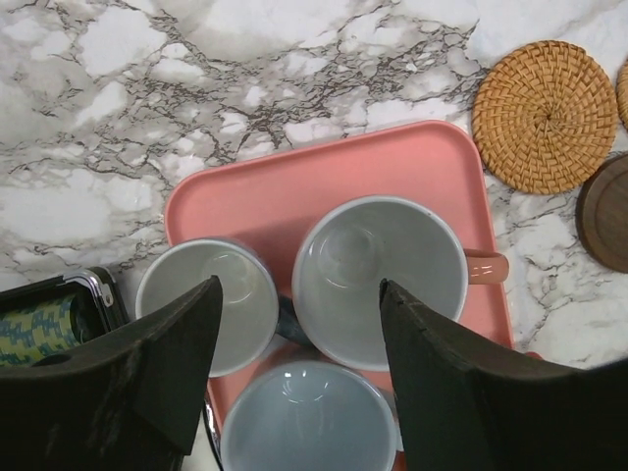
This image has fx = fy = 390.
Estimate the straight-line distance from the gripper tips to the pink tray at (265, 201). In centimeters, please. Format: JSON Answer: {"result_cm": 13.2}
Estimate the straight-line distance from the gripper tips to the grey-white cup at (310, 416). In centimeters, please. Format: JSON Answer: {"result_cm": 11.9}
